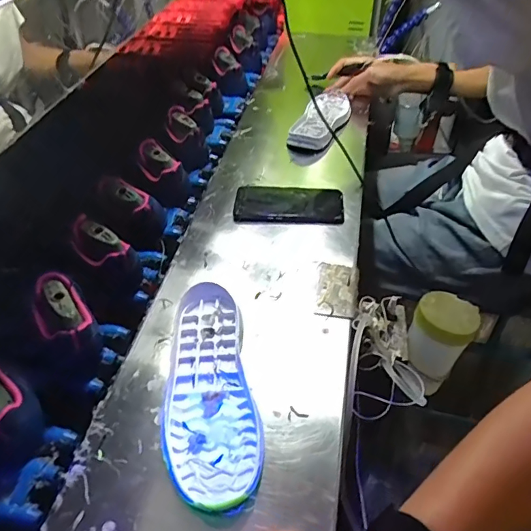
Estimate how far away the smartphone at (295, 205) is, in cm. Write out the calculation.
Edge pixels: (233, 203), (343, 206)
Actual size across the line of sight ~ 16.3 cm
Apparent size = sqrt((343 - 233)**2 + (206 - 203)**2) = 110 px
Focal length ~ 470 px
Depth = focal length * actual size / apparent size = 470 * 16.3 / 110 = 69.6 cm
